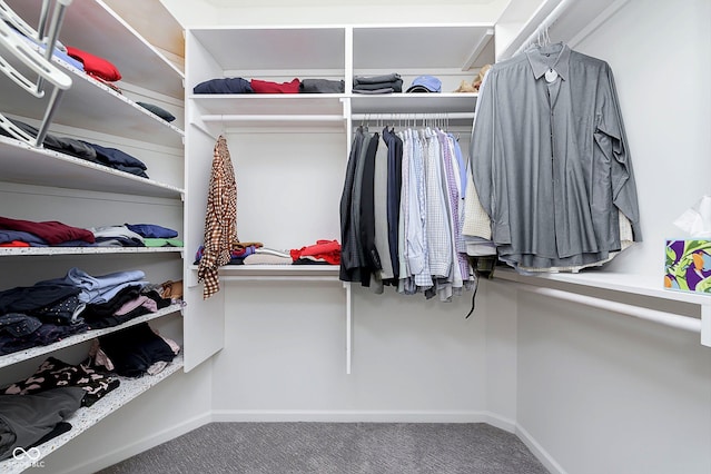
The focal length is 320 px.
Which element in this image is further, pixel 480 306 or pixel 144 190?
pixel 480 306

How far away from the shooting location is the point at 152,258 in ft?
6.13

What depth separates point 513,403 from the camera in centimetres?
194

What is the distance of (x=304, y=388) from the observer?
2072mm

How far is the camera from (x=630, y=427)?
1.18 meters

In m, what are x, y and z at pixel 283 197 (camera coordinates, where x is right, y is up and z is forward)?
(-0.48, 0.26, 2.09)

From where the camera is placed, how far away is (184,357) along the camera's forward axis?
167cm

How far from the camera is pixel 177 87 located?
1.84m

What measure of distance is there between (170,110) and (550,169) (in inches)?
81.3

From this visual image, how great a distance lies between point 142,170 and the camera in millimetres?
1473

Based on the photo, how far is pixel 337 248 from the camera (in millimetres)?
1754

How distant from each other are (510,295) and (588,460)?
0.85m

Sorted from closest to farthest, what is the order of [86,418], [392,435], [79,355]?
[86,418] → [79,355] → [392,435]

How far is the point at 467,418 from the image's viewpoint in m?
2.02

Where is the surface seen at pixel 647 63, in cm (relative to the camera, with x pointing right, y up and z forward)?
(102, 60, 111)

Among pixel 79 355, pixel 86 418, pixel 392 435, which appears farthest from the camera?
pixel 392 435

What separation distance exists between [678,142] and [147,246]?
6.93ft

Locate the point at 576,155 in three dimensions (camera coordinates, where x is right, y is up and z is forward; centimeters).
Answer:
(79, 29, 114)

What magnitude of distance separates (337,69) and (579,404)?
2257 mm

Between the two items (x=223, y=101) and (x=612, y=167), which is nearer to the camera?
(x=612, y=167)

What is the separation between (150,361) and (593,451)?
203 centimetres

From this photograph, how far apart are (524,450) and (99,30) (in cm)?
292

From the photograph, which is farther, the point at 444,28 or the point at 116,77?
the point at 444,28
